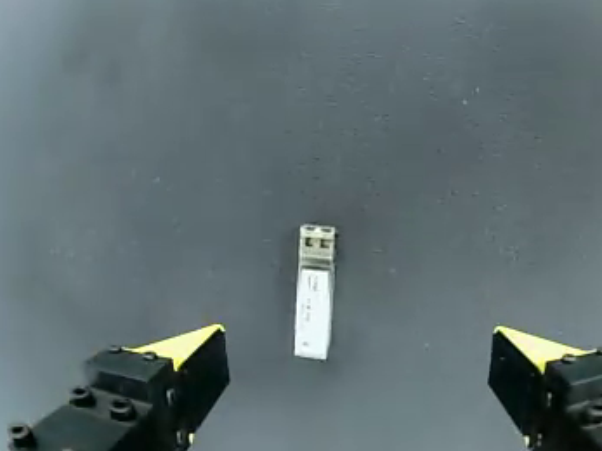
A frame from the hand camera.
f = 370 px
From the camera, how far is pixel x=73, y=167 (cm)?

approx. 17.7 centimeters

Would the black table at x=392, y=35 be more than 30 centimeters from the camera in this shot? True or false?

false

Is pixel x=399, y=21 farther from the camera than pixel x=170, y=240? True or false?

false

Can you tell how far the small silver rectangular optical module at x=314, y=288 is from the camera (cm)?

approx. 14.5 centimeters

